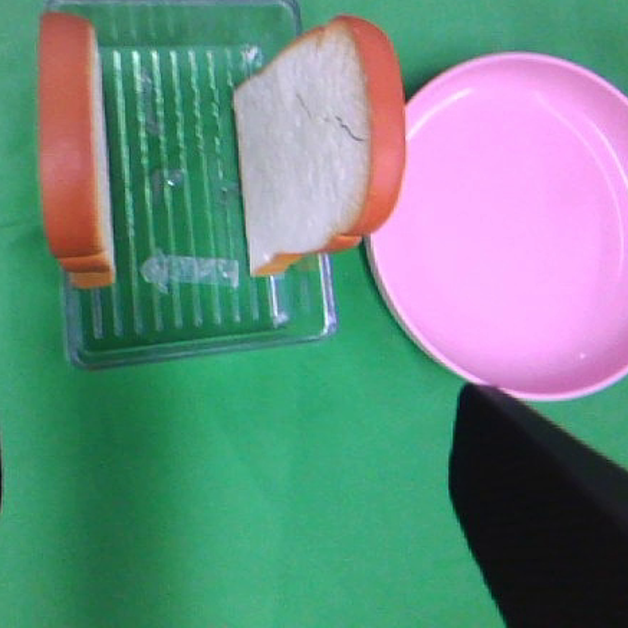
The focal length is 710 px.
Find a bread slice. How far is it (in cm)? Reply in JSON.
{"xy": [321, 114], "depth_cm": 31.6}
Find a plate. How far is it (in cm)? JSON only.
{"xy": [529, 255], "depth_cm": 44.1}
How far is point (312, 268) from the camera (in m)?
0.372
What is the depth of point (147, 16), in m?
0.388
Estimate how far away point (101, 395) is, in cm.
37.5
